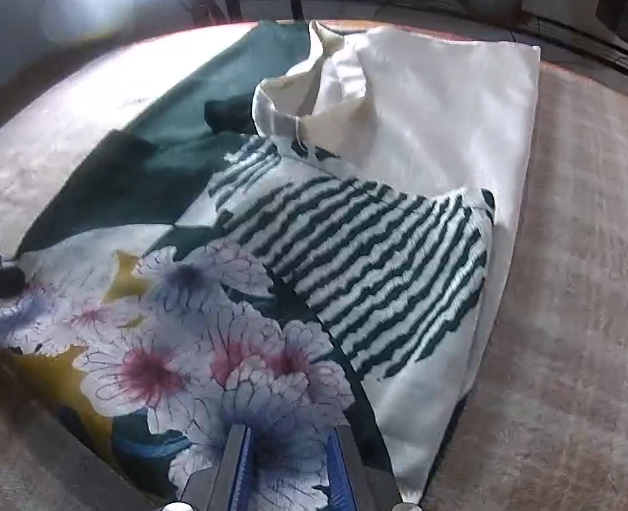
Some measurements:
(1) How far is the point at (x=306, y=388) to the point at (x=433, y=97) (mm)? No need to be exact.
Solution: 219 mm
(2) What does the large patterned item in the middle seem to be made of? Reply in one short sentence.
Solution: It seems to be made of soft, smooth fabric.
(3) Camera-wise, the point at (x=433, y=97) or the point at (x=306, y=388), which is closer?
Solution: The point at (x=306, y=388)
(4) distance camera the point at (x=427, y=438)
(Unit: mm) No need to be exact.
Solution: 111 mm
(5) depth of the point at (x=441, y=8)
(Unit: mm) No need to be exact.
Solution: 770 mm
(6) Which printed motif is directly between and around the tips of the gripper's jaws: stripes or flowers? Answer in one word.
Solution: Flowers
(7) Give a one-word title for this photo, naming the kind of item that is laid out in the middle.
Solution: Garment
